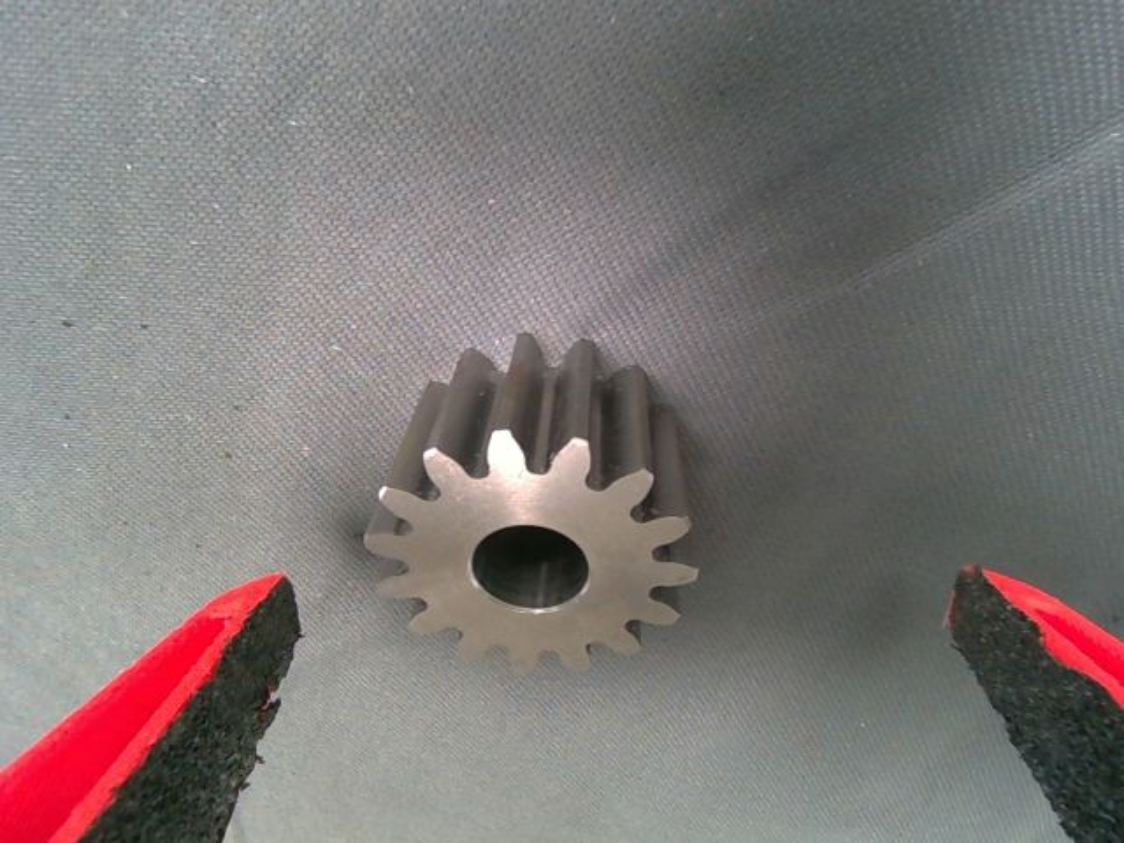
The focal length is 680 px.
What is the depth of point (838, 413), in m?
0.10
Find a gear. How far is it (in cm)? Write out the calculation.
Pixel: (533, 499)
Edges: (369, 527), (682, 483)
Apparent span = sqrt((682 - 369)^2 + (527 - 483)^2) = 316 px
True span ≈ 3.9 cm
Depth = focal length * true span / apparent span = 680 * 3.9 / 316 = 8.4 cm
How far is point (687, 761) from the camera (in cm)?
14.9
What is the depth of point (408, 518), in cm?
8.0
